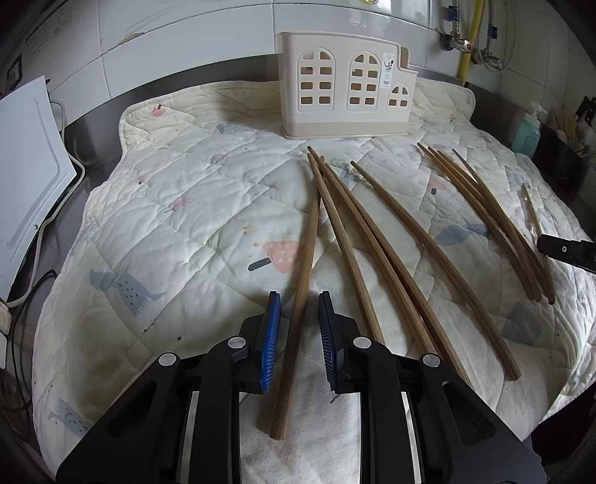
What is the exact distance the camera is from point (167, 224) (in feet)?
0.566

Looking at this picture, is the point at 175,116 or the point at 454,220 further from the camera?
the point at 175,116

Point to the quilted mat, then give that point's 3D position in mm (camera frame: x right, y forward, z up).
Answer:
[168, 223], at (-113, 173, 14)

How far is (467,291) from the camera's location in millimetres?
122

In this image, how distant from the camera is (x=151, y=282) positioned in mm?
133

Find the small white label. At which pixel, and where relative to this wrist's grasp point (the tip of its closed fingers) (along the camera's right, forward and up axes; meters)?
(387, 70), offset (0.112, 0.088, 0.252)

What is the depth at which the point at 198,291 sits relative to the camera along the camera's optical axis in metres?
0.131

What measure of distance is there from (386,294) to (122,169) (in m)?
0.375

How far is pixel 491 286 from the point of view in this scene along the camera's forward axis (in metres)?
0.125

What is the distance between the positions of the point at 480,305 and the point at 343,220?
0.392 ft

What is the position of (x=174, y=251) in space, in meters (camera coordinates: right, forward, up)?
(-0.093, 0.152, -0.008)

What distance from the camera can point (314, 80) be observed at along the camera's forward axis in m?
0.222

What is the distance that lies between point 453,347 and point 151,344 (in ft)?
0.573

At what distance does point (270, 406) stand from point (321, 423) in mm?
26

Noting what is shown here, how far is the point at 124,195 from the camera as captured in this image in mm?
210

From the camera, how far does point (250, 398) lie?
0.297 ft

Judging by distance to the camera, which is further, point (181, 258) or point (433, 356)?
point (181, 258)

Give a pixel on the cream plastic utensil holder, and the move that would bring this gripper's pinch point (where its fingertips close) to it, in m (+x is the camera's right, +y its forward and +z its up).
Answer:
[346, 85], offset (0.057, 0.099, 0.224)

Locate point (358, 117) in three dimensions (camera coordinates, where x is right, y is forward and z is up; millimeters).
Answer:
(76, 266, 162)

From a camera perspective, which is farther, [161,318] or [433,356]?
[161,318]
